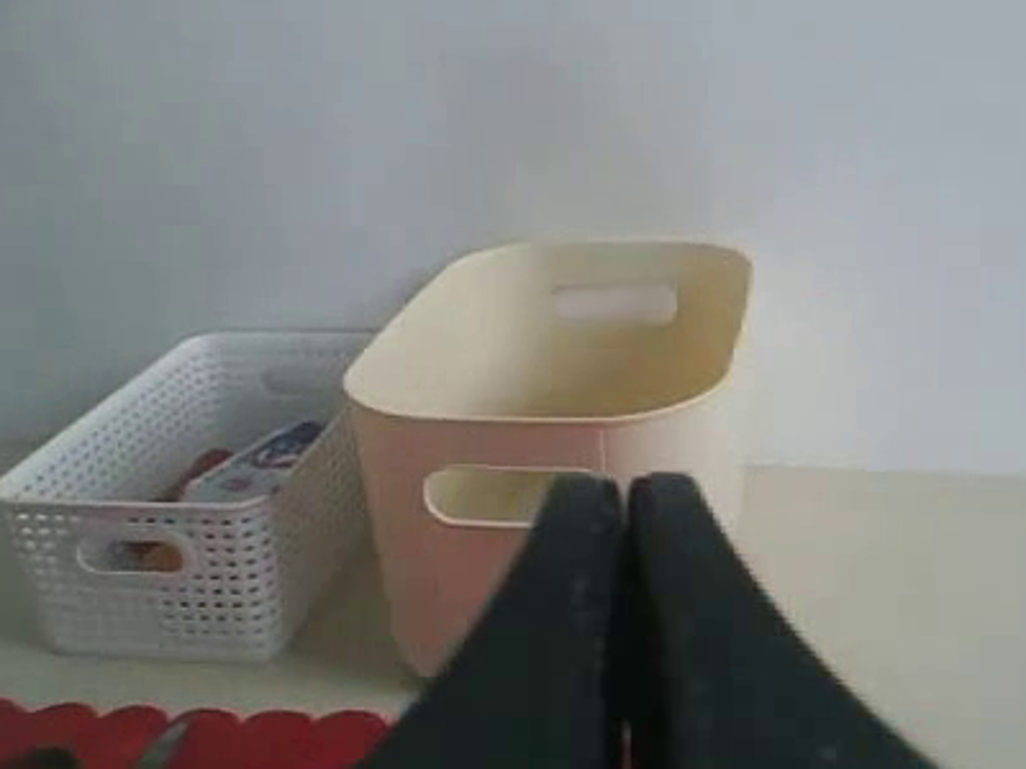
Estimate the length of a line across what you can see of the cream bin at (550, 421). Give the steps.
True size: about 16.3 cm
Opposite edges: (366, 479), (731, 409)
Apparent size = sqrt((731 - 366)^2 + (479 - 409)^2) = 372 px
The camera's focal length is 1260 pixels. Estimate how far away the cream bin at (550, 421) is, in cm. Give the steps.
Distance = focal length * true size / apparent size = 1260 * 16.3 / 372 = 55.2 cm
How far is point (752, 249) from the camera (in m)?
0.73
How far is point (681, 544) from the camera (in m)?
0.10
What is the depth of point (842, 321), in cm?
73.0
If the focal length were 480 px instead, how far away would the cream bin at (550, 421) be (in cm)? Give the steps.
Distance = focal length * true size / apparent size = 480 * 16.3 / 372 = 21.0 cm
